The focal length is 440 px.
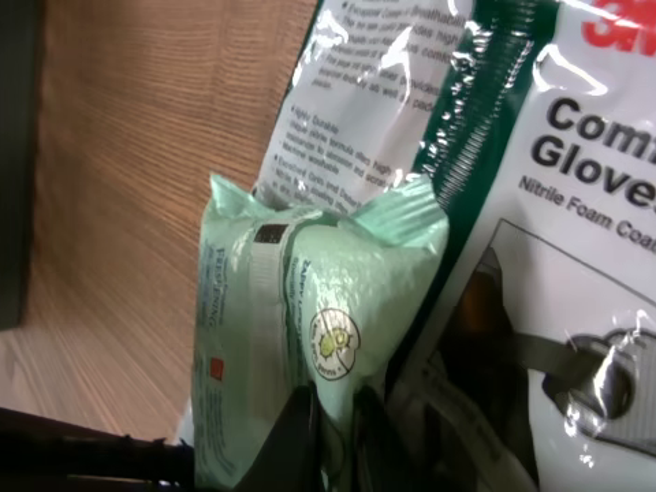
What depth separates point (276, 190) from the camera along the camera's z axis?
0.14 metres

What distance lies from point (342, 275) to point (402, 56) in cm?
5.6

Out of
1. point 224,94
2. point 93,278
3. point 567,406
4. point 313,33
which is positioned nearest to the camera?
point 567,406

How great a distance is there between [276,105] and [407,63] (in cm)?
6.4

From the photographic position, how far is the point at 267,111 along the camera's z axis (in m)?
0.16

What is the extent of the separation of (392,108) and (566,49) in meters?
0.04

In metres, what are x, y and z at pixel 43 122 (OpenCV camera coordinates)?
(-0.222, -0.097, 0.347)

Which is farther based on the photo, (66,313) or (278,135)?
(66,313)

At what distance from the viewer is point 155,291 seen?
0.729ft

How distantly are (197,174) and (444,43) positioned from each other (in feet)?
0.41

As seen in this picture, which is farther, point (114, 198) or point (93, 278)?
point (93, 278)

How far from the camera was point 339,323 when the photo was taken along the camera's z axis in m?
0.09

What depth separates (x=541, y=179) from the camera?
82 mm

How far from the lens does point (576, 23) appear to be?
0.252ft

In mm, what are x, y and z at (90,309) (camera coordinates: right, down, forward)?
(-152, 41, 286)

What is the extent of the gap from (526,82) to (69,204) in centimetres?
31.3

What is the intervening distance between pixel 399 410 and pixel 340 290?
0.04m

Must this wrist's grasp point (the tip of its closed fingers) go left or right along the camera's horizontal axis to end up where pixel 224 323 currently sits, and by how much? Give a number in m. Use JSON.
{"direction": "left", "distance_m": 0.027}

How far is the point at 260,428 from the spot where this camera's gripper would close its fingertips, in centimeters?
2.1

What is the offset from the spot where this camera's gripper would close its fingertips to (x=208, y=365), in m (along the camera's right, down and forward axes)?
(-0.033, -0.003, 0.021)

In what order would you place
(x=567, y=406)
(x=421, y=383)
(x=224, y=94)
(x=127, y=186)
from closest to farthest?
(x=567, y=406) < (x=421, y=383) < (x=224, y=94) < (x=127, y=186)

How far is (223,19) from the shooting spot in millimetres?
176

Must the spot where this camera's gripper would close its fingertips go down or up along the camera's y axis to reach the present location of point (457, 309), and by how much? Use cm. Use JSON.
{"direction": "up", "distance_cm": 2.1}

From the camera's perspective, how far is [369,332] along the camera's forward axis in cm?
8.4

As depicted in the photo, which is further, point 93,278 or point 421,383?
point 93,278

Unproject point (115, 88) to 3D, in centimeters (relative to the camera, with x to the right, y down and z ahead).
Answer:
(-11.9, -8.8, 24.8)

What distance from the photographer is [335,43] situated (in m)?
0.12
